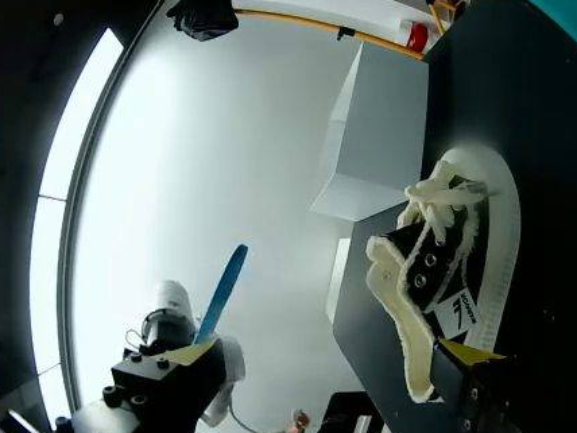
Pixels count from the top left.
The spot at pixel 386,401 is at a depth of 0.342 m.
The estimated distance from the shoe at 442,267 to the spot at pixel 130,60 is 2.509 m.
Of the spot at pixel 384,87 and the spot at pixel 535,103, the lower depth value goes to the spot at pixel 535,103.
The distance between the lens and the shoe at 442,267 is 0.195 m.
